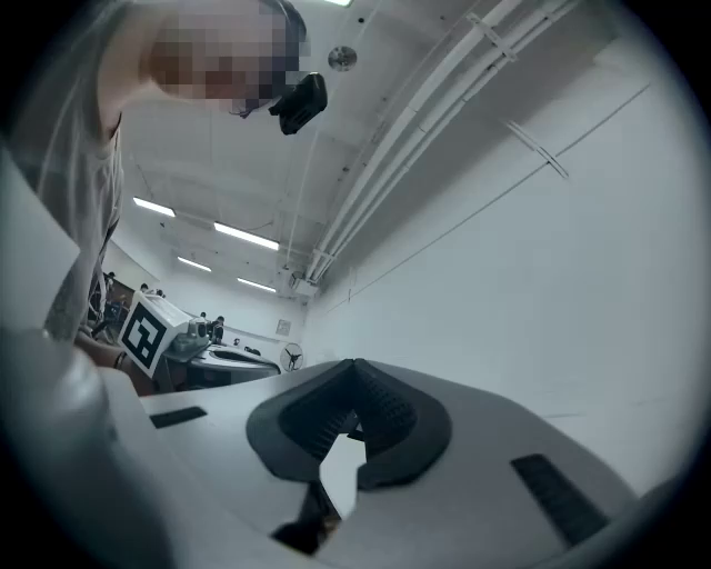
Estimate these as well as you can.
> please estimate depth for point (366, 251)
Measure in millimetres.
Roughly 2235 mm
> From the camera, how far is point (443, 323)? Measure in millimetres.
Roughly 867 mm
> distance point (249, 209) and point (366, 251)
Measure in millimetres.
Roughly 2408 mm
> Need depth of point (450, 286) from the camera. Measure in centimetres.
Roughly 89.6 cm
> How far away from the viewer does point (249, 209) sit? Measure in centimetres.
Roughly 272.7 cm
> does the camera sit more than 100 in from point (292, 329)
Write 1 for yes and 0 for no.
1
